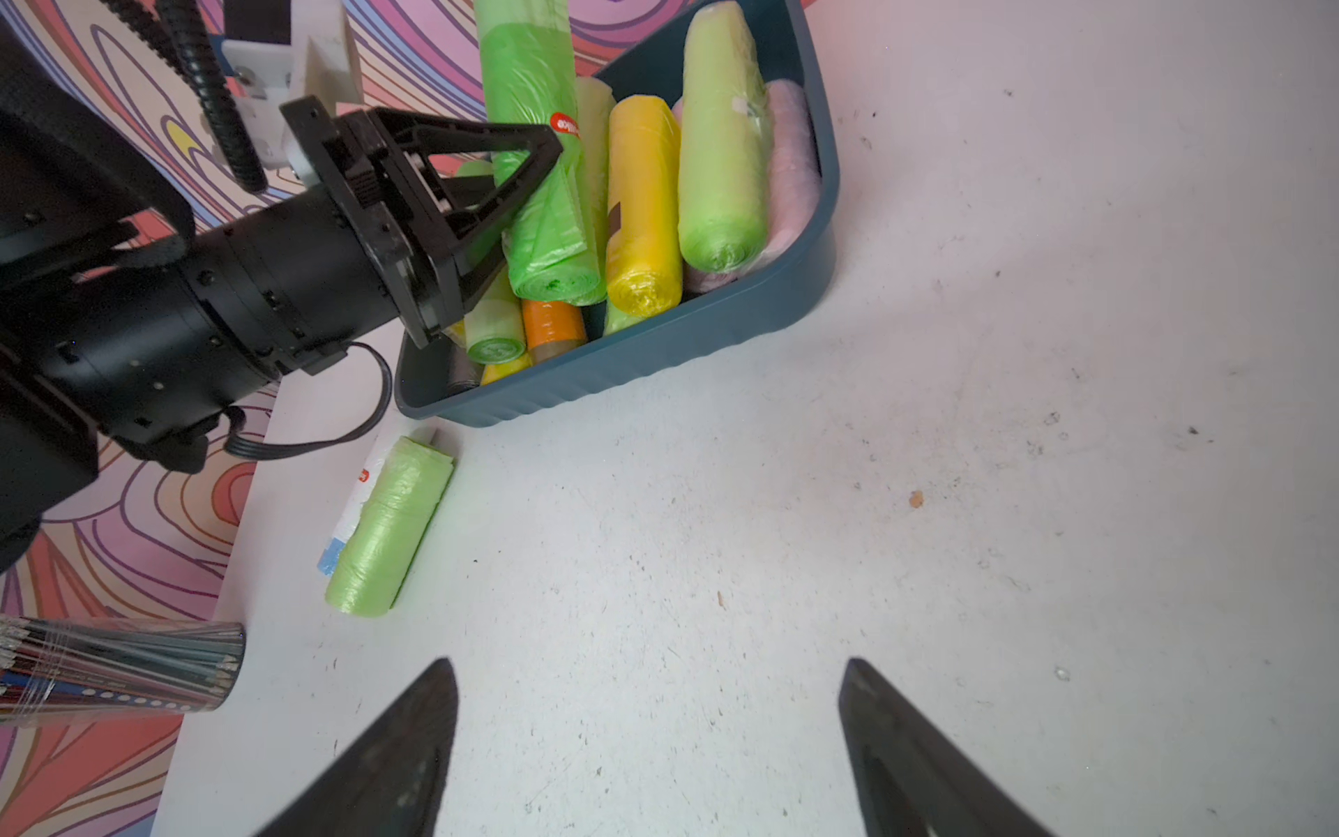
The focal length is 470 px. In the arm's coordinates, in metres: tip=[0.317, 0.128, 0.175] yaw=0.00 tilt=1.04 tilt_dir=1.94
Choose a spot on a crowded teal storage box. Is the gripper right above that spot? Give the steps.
Crowded teal storage box: pixel (637, 361)
Spot straight below the gripper: (829, 682)
Gap right in the picture: about -0.082 m
Gap up in the picture: about 0.168 m
Picture right, in the arm's axes = (cos(yaw), sin(yaw)) = (cos(0.00), sin(0.00)) = (1.000, 0.000)
Picture up, in the arm's axes = (-sin(yaw), cos(yaw)) = (0.000, 1.000)
Move = gap right * picture right + gap up * picture up = -0.082 * (1.000, 0.000) + 0.168 * (0.000, 1.000) = (-0.082, 0.168) m
Target = tip + move = (0.317, 0.128) + (-0.082, 0.168) = (0.235, 0.296) m
Distance to move = sqrt((-0.082)^2 + 0.168^2) = 0.187 m
Lined up (within 0.02 m)? 0.187 >= 0.02, so no
